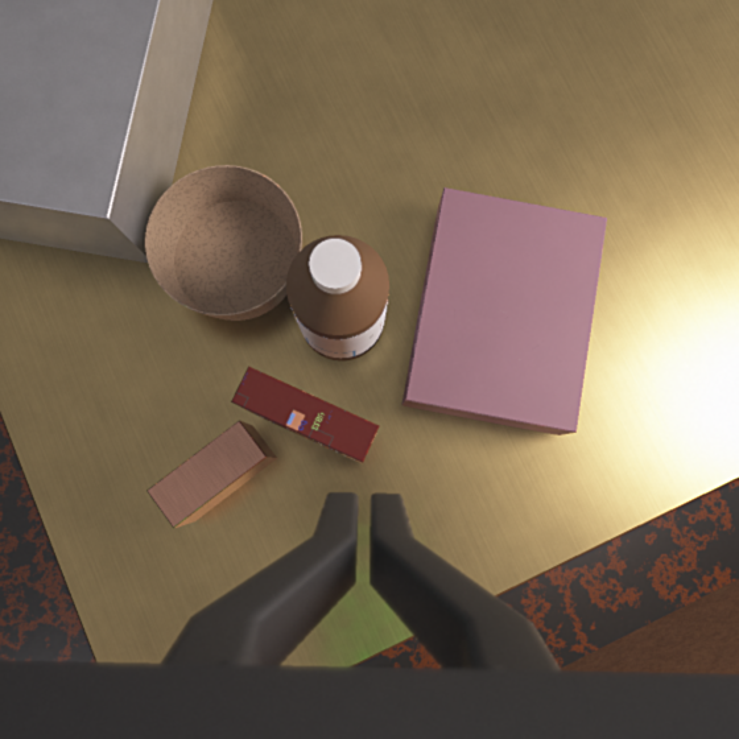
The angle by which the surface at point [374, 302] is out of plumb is 35°.
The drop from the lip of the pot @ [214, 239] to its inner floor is 4.8 centimeters.
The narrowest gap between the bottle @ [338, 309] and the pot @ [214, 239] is 0.7 centimeters.
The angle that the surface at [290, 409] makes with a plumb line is 90°.
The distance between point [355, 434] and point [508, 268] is 19.0 centimeters.
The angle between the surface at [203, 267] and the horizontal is 0°.
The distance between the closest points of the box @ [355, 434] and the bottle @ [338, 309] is 4.0 centimeters.
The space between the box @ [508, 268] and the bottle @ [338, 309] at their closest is 2.6 centimeters.
